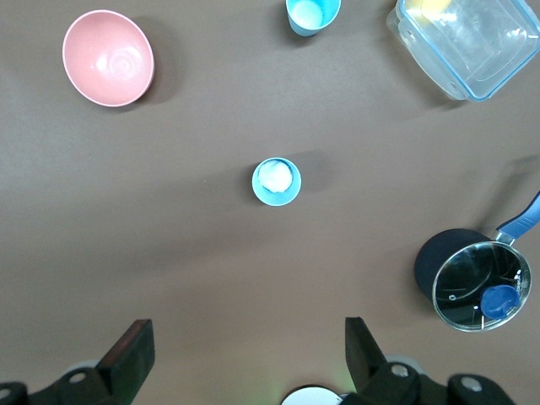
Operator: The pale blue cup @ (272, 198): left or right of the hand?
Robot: right
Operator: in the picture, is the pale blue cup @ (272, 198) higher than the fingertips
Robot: yes
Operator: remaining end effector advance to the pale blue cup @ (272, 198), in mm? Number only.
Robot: 416
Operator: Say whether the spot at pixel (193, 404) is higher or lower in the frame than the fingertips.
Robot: lower
